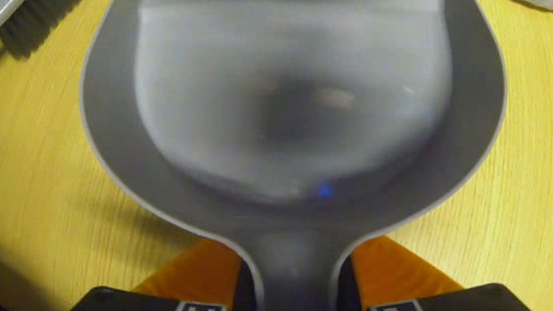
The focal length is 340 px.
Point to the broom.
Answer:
(0, 5)

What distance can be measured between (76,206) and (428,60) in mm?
243

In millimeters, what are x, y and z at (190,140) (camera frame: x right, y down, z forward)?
(-46, -8, 171)

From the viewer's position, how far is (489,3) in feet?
0.64

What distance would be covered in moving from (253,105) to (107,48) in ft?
0.29

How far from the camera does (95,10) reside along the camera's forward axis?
0.22m

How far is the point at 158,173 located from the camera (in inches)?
5.94

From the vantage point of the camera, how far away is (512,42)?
7.42 inches

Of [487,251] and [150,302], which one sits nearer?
[150,302]

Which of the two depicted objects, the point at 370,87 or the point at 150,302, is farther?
the point at 370,87

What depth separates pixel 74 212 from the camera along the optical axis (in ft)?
0.62

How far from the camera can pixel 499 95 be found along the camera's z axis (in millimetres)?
121

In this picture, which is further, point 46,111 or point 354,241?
point 46,111

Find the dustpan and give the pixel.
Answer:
(296, 98)

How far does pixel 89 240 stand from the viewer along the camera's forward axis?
0.19m

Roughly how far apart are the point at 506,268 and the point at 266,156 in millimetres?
175

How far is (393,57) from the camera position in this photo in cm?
16.3

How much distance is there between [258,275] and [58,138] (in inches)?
7.27

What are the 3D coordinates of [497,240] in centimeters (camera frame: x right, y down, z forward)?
(13.4, 7.1, 16.7)
